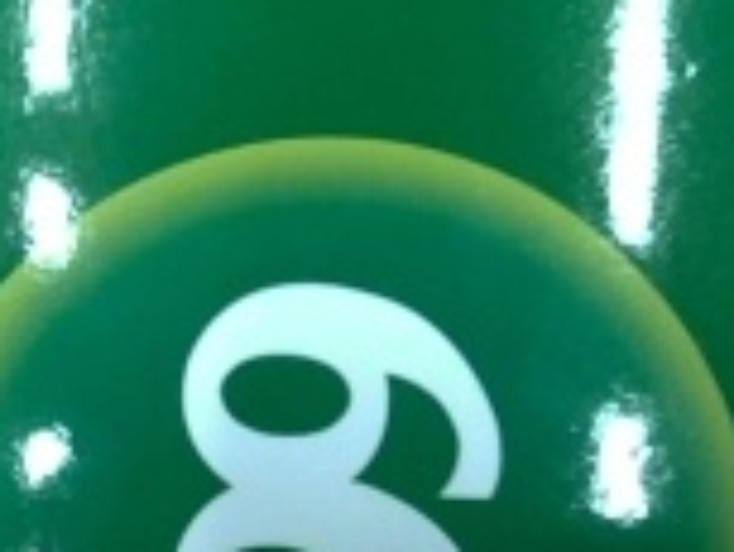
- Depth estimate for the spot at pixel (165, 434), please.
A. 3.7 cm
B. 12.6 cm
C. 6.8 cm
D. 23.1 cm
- C. 6.8 cm
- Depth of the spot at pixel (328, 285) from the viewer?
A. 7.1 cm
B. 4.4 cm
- A. 7.1 cm
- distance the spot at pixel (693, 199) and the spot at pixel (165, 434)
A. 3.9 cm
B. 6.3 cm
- A. 3.9 cm
